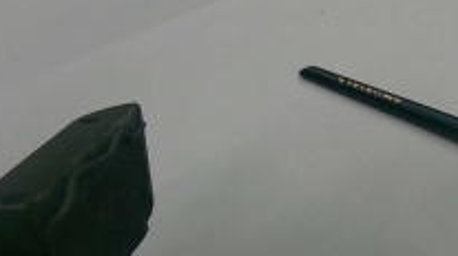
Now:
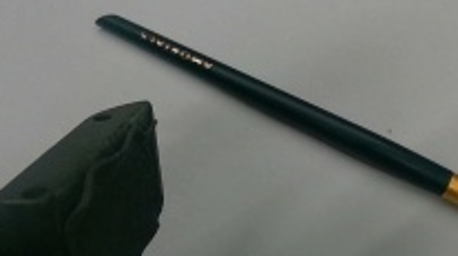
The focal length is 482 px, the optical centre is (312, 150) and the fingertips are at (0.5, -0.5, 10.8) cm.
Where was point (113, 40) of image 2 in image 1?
[312, 86]
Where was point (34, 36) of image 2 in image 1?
[249, 84]
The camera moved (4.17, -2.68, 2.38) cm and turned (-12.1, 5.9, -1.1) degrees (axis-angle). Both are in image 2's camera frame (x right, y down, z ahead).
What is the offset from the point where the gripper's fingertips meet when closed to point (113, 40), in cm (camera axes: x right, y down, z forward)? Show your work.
In image 1: (312, 86)
Lens distortion: small
Corrected for the turn = (312, 86) rotated by (12.1, -5.9, 1.1) degrees = (263, -23)
Shift in x = 263 - 113 = 150 px
Pixels from centre = 263 - 312 = -49 px
Depth = (focal length · move right - pixels from centre · move ahead) / shift = (482 · 4.17 - (-49) · 2.38) / 150 = (2009.94 - (-116.62)) / 150 = 2126.56 / 150 = 14.2 cm
Right of the camera = (x - centre x) · depth / focal length = (113 - 312) · 14.2 / 482 = -5.9 cm
Down from the camera = (y - centre y) · depth / focal length = (40 - 150) · 14.2 / 482 = -3.2 cm
Offset = (right, down, depth) - fingertips = (-5.9, -3.2, 14.2) - (0.5, -0.5, 10.8) = (-6.4, -2.7, 3.4) cm
Between the fingers? no
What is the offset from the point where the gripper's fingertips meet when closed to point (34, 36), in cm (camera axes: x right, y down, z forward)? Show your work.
In image 1: (249, 84)
Lens distortion: small
Corrected for the turn = (249, 84) rotated by (12.1, -5.9, 1.1) degrees = (195, -29)
Shift in x = 195 - 34 = 161 px
Pixels from centre = 195 - 312 = -117 px
Depth = (focal length · move right - pixels from centre · move ahead) / shift = (482 · 4.17 - (-117) · 2.38) / 161 = (2009.94 - (-278.46)) / 161 = 2288.4 / 161 = 14.2 cm
Right of the camera = (x - centre x) · depth / focal length = (34 - 312) · 14.2 / 482 = -8.2 cm
Down from the camera = (y - centre y) · depth / focal length = (36 - 150) · 14.2 / 482 = -3.4 cm
Offset = (right, down, depth) - fingertips = (-8.2, -3.4, 14.2) - (0.5, -0.5, 10.8) = (-8.7, -2.9, 3.4) cm
Between the fingers? no
